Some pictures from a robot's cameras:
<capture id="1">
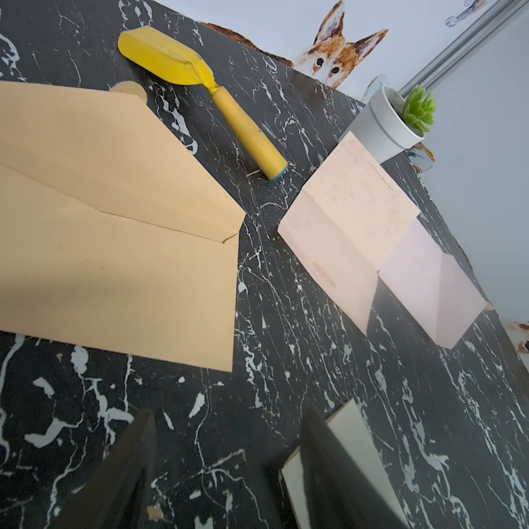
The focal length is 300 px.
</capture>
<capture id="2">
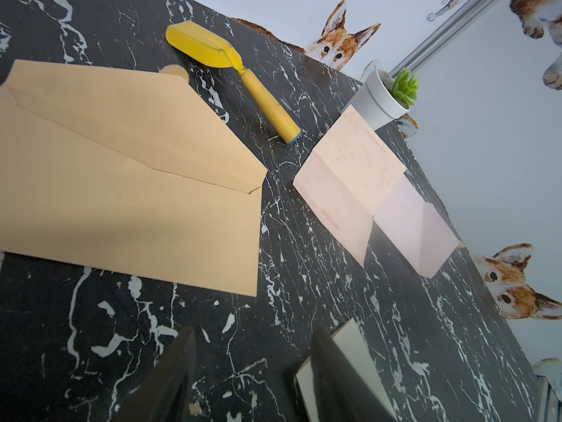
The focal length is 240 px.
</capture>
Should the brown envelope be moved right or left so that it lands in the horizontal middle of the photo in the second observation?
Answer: right
